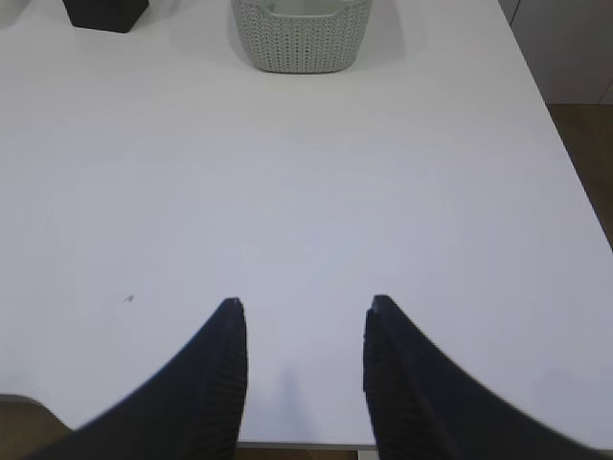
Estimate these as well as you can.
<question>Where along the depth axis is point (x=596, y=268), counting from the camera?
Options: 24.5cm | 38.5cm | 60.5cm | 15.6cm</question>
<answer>38.5cm</answer>
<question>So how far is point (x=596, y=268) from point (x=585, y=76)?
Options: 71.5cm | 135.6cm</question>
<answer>135.6cm</answer>
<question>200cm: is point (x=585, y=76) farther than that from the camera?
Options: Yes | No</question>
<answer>No</answer>
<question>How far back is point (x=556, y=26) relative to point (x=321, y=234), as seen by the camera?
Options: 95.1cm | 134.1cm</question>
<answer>95.1cm</answer>
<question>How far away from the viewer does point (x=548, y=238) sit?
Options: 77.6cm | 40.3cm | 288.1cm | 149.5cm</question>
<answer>40.3cm</answer>
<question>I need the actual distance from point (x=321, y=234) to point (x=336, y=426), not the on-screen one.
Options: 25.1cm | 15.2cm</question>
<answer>15.2cm</answer>
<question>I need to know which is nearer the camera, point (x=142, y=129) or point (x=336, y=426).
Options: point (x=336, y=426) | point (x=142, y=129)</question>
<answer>point (x=336, y=426)</answer>
